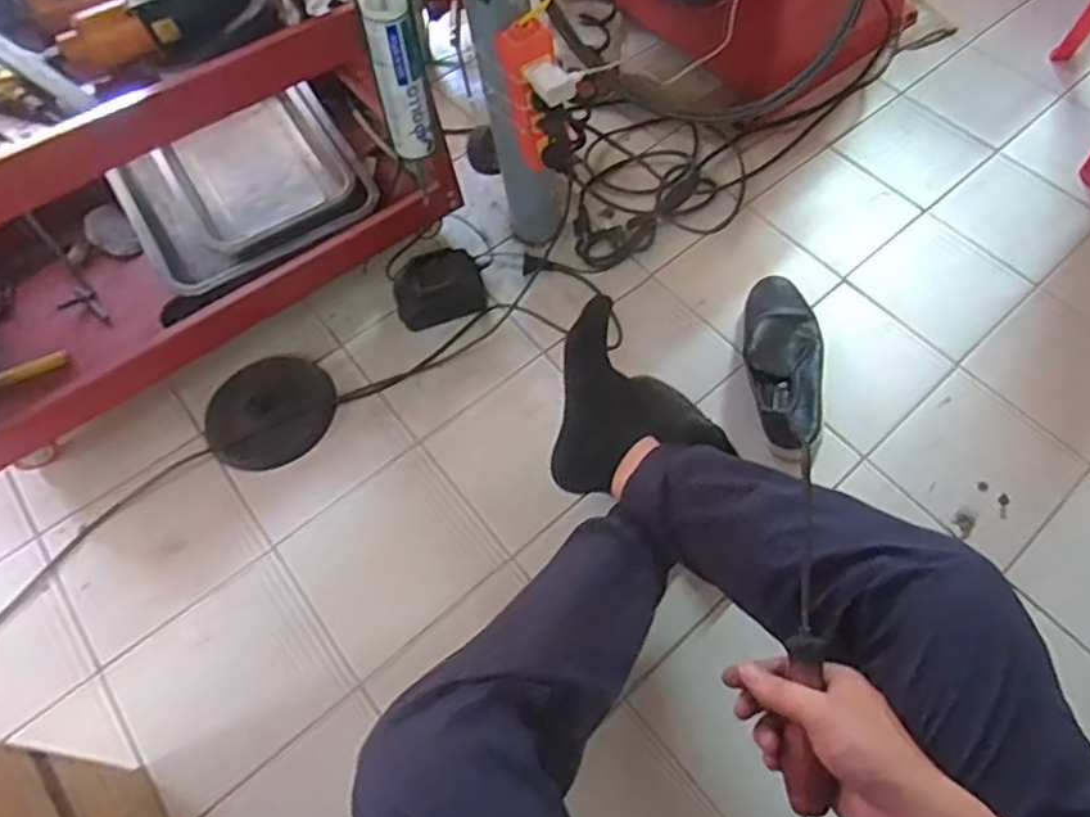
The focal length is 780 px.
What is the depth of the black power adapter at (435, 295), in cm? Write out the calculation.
Edge pixels: (394, 300), (481, 274)
Real size ≈ 12.7 cm
Size in pixels = √((481 - 394)² + (300 - 274)²) = 91 px
Depth = focal length · real size / size in pixels = 780 · 12.7 / 91 = 108.9 cm
